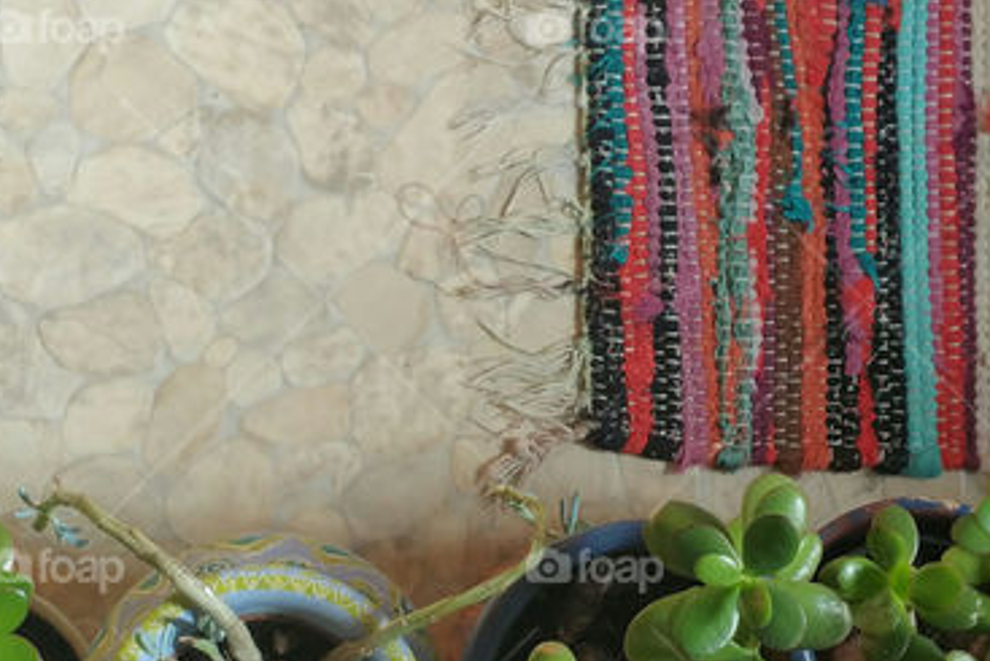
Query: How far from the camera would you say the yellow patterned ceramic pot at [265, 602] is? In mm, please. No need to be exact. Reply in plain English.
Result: In camera coordinates, the yellow patterned ceramic pot at [265, 602] has a depth of 808 millimetres.
